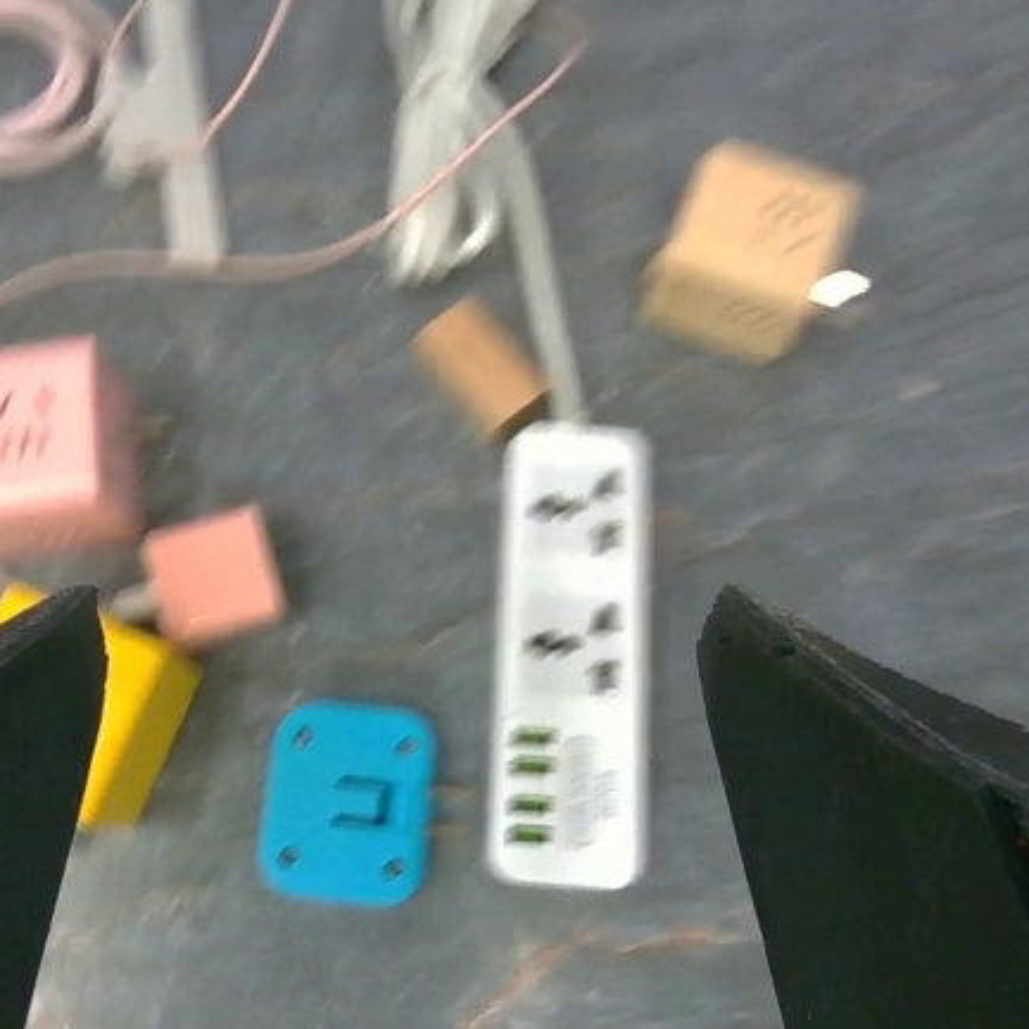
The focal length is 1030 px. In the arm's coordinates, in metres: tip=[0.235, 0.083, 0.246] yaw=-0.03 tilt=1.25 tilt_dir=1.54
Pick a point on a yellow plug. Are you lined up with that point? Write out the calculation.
Yellow plug: at (155, 676)
Spot straight below the gripper: (421, 763)
Error right in the image: about -0.086 m
Error up in the image: about 0.024 m
Image right, in the arm's axes = (cos(yaw), sin(yaw)) = (cos(-0.03), sin(-0.03)) = (1.000, -0.030)
Image up, in the arm's axes = (-sin(yaw), cos(yaw)) = (0.030, 1.000)
Move = error right * image right + error up * image up = -0.086 * (1.000, -0.030) + 0.024 * (0.030, 1.000) = (-0.085, 0.027) m
New position = tip + move = (0.235, 0.083) + (-0.085, 0.027) = (0.150, 0.110) m
Distance to move = sqrt((-0.085)^2 + 0.027^2) = 0.089 m
Lined up (within 0.02 m)? 0.089 >= 0.02, so no
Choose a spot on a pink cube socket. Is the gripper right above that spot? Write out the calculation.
Pink cube socket: at (29, 450)
Spot straight below the gripper: (421, 763)
Error right in the image: about -0.131 m
Error up in the image: about 0.099 m
Image right, in the arm's axes = (cos(yaw), sin(yaw)) = (cos(-0.03), sin(-0.03)) = (1.000, -0.030)
Image up, in the arm's axes = (-sin(yaw), cos(yaw)) = (0.030, 1.000)
Move = error right * image right + error up * image up = -0.131 * (1.000, -0.030) + 0.099 * (0.030, 1.000) = (-0.128, 0.103) m
New position = tip + move = (0.235, 0.083) + (-0.128, 0.103) = (0.107, 0.186) m
Distance to move = sqrt((-0.128)^2 + 0.103^2) = 0.164 m
Lined up (within 0.02 m)? 0.164 >= 0.02, so no
